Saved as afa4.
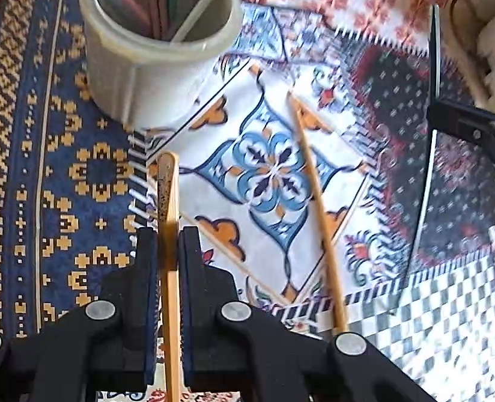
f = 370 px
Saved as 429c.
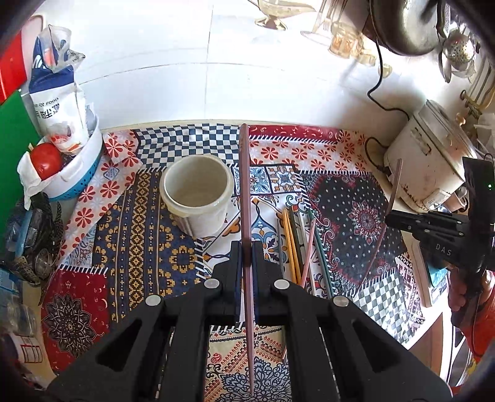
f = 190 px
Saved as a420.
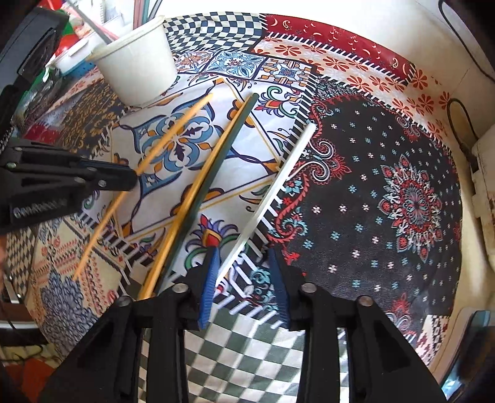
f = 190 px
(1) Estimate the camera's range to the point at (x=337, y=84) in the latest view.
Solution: Its depth is about 18.0 centimetres.
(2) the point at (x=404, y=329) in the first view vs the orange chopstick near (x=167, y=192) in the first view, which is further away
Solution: The point at (x=404, y=329) in the first view lies farther out.
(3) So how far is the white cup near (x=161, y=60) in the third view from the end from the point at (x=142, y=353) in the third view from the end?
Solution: Best guess: 14.2 centimetres.
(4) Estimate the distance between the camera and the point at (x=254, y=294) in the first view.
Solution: Roughly 24.1 centimetres.
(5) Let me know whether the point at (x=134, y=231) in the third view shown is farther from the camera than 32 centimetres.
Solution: No
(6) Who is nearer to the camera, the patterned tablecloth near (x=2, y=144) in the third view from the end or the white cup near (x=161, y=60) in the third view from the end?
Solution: Going with the white cup.
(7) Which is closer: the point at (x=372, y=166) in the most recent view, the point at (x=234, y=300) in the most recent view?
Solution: The point at (x=234, y=300) in the most recent view, it seems.
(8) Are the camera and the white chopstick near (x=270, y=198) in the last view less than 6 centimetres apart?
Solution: No
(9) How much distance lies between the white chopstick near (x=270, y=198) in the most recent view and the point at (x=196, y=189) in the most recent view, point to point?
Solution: That's roughly 5.4 centimetres.
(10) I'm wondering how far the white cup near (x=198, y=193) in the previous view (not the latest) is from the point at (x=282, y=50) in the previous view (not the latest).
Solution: Around 28.5 centimetres.
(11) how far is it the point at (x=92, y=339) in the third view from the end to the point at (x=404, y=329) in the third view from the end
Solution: Straight line: 28.7 centimetres.
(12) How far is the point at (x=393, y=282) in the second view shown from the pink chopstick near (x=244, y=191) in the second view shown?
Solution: It's about 38.0 centimetres.
